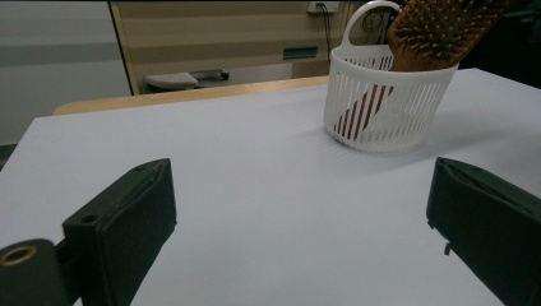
The distance from the camera to the point at 60,17 is 105.1 cm.
Of the point at 486,250 and the slats at 360,115, the one farther from the camera is the slats at 360,115.
The depth gap between the point at 361,260 and the farther point at 241,156 is 9.9 cm.
The camera depth at the point at 267,98 is 42.3 cm.
From the viewpoint of this photo, the point at 100,129 is 32.5 cm away.
Looking through the camera, the point at 29,233 is about 20.0 cm away.
Taking depth into account, the point at 241,156 and the point at 60,17 are 120.3 cm apart.
